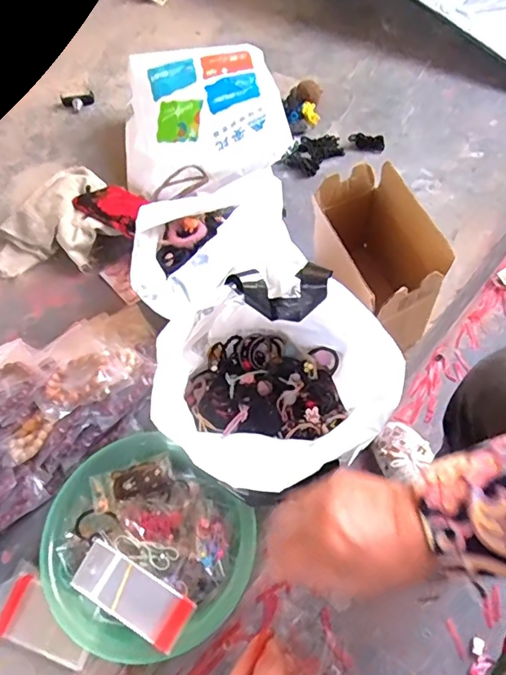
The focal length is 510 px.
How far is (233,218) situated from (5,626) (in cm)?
58.6

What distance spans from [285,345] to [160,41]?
37.12 inches

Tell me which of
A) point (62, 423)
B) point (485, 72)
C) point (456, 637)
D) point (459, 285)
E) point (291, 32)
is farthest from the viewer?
point (291, 32)

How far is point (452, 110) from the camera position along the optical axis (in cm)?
104.5

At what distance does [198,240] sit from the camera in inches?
30.02

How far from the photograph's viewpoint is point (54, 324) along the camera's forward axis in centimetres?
81.9

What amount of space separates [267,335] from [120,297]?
272 mm

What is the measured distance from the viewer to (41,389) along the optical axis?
64.8cm

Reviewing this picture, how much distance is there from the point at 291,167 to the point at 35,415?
2.055 feet

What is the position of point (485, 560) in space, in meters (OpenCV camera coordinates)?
(0.148, 0.142, 0.324)

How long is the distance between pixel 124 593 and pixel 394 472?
1.454 ft

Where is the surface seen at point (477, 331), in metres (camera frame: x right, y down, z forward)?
(0.432, -0.012, 0.983)

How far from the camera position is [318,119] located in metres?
1.029

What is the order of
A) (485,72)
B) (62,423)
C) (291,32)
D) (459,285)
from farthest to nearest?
(291,32) → (485,72) → (459,285) → (62,423)

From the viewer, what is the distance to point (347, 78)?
1.102 meters

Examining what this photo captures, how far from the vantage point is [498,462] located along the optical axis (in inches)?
13.11

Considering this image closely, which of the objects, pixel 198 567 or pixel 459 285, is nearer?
pixel 198 567

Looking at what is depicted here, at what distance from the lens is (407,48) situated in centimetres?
116.6

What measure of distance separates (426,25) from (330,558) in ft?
3.808

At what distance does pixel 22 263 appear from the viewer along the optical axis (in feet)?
2.843

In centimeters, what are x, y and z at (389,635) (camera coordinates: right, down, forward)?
(19.3, 42.3, 72.4)

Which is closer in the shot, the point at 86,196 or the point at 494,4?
the point at 86,196

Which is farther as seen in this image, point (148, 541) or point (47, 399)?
point (47, 399)
